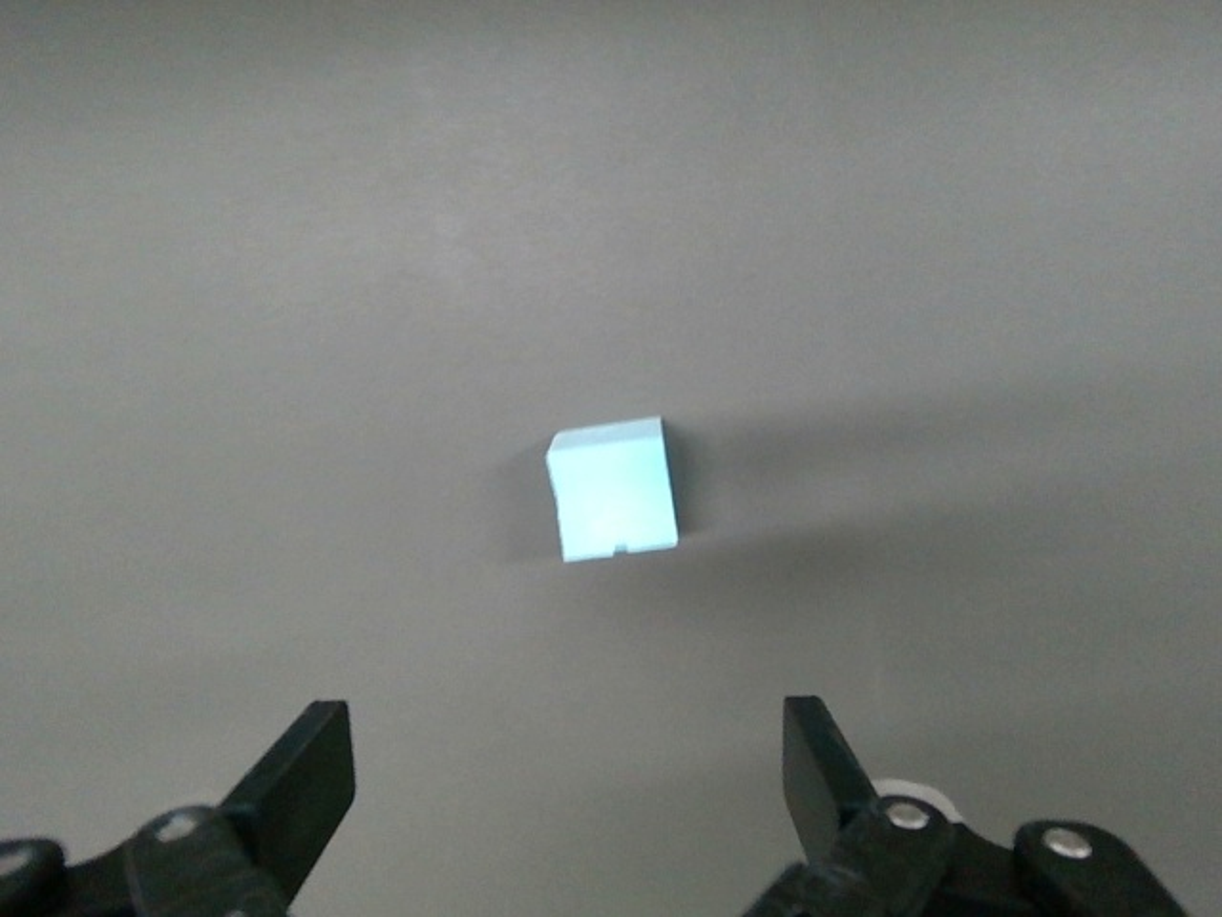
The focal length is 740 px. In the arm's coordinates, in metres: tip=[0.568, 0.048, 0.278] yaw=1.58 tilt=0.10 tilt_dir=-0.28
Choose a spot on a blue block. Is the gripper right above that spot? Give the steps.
Blue block: at (615, 490)
Going straight down, the gripper lands at: (608, 512)
Gap right in the picture ≈ 0.004 m
Gap up in the picture ≈ 0.012 m
Picture right, in the arm's axes = (cos(yaw), sin(yaw)) = (cos(1.58), sin(1.58)) = (-0.009, 1.000)
Picture up, in the arm's axes = (-sin(yaw), cos(yaw)) = (-1.000, -0.009)
Move = gap right · picture right + gap up · picture up = 0.004 · (-0.009, 1.000) + 0.012 · (-1.000, -0.009) = (-0.012, 0.004) m
Goal = tip + move = (0.568, 0.048) + (-0.012, 0.004) = (0.556, 0.052) m
Length of the move = √((-0.012)² + 0.004²) = 0.013 m
Lined up (within 0.02 m)? 0.013 < 0.02, so yes
